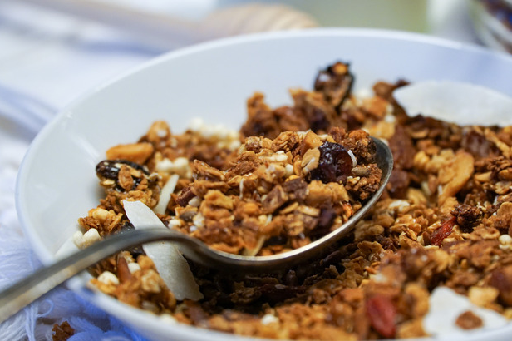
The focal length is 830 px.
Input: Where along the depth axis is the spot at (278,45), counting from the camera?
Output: 323 mm
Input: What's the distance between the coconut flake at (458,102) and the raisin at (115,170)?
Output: 125 mm
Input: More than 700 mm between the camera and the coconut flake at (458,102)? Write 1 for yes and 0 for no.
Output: 0
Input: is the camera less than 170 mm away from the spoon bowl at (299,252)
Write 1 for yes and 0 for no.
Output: 0
